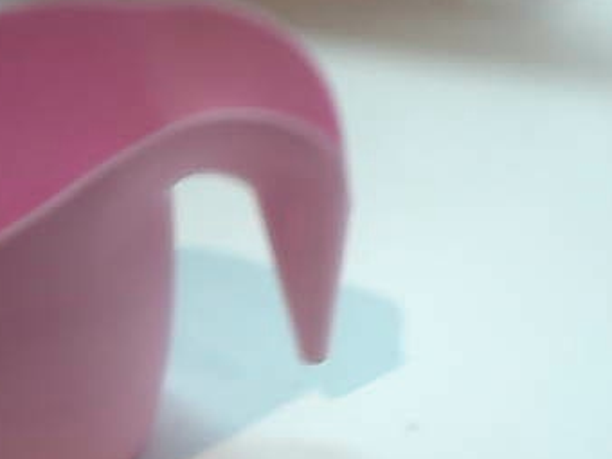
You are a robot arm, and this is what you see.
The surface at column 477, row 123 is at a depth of 53.0 cm.
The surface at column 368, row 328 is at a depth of 42.7 cm.
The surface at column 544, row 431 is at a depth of 38.2 cm.
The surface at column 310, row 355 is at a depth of 34.6 cm.
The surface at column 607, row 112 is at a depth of 53.3 cm.
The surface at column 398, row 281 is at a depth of 44.7 cm.
